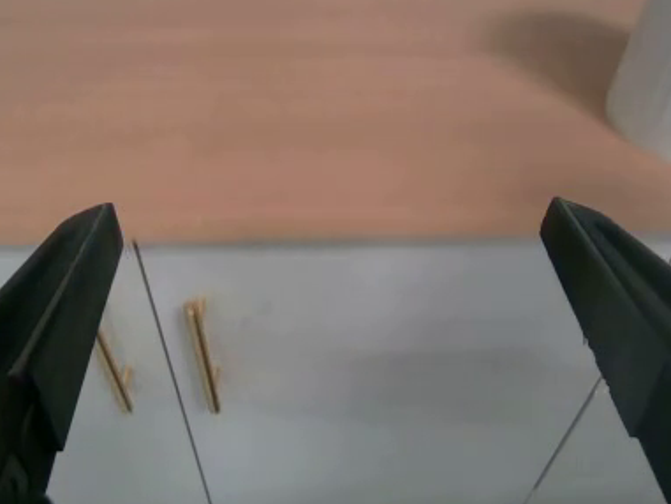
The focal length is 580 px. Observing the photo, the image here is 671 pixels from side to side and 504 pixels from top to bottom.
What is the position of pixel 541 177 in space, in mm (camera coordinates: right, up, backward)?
(145, 53, -418)

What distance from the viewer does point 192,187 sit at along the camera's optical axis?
0.393 m

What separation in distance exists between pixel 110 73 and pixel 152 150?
0.149 m

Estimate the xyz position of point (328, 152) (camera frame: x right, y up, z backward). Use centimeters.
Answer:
(-0.7, 7.5, -43.0)

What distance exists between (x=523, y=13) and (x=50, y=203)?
1.788 feet

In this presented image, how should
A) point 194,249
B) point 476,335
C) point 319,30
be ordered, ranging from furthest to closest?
point 319,30 → point 476,335 → point 194,249

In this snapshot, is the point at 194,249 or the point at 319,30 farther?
the point at 319,30

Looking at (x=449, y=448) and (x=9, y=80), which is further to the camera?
(x=449, y=448)

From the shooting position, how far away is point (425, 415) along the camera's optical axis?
58.9cm

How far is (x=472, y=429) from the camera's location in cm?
61.9

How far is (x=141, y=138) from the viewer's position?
0.437m

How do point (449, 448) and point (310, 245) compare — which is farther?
point (449, 448)

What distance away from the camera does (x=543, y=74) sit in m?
0.538

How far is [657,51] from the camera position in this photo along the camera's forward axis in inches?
16.13

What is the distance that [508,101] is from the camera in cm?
49.8

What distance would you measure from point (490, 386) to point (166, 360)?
30.1cm

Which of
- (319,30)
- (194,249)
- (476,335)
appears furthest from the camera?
(319,30)

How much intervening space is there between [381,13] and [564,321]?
0.387 m

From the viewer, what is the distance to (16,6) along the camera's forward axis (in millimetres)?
644

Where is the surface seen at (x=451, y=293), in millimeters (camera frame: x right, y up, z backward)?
(86, -31, -443)

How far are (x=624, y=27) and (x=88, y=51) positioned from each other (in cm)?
56.1

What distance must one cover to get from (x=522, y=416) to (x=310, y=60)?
417mm

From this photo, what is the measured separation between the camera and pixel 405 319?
0.465 m
